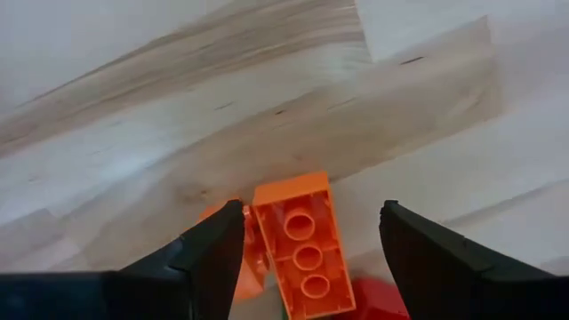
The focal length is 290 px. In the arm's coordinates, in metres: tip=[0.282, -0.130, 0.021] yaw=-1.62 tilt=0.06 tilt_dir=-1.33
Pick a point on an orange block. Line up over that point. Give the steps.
Orange block: at (293, 207)
Going straight down, the gripper lands at: (310, 203)
Gap right in the image: about -0.007 m
Gap up in the image: about -0.001 m
Image right, in the arm's axes = (cos(yaw), sin(yaw)) = (cos(-1.62), sin(-1.62)) = (-0.049, -0.999)
Image up, in the arm's axes = (-sin(yaw), cos(yaw)) = (0.999, -0.049)
Move = gap right * image right + gap up * image up = -0.007 * (-0.049, -0.999) + (-0.001) * (0.999, -0.049) = (-0.001, 0.007) m
Goal = tip + move = (0.282, -0.130) + (-0.001, 0.007) = (0.281, -0.123) m
Distance to move = sqrt((-0.001)^2 + 0.007^2) = 0.007 m
Lined up already (within 0.02 m)? 0.007 < 0.02, so yes
